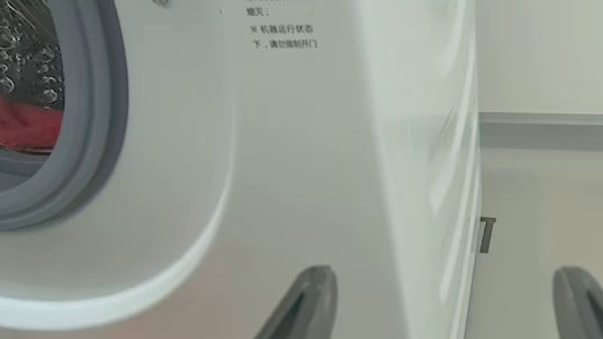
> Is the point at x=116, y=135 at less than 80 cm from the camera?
yep
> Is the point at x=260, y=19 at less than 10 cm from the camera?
nope
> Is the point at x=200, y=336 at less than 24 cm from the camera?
nope
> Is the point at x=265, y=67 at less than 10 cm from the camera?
nope
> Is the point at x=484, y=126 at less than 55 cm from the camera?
nope
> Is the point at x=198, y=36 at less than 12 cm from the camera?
nope
